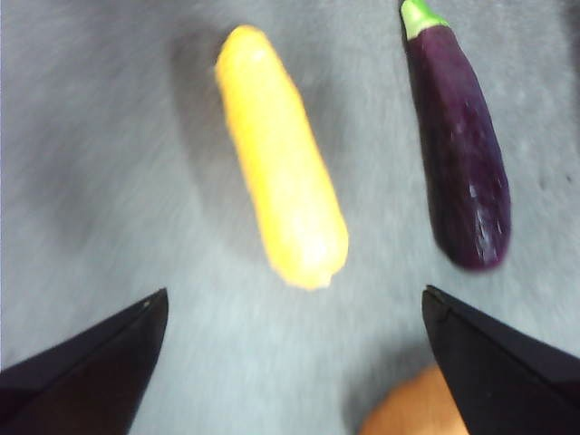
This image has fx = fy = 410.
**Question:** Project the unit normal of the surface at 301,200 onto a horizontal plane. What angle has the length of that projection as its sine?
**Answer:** 3 degrees

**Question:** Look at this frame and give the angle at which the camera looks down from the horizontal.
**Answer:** 74 degrees

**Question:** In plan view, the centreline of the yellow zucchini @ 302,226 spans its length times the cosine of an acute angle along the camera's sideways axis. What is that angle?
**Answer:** 71 degrees

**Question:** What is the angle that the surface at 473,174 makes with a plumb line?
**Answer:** 67 degrees

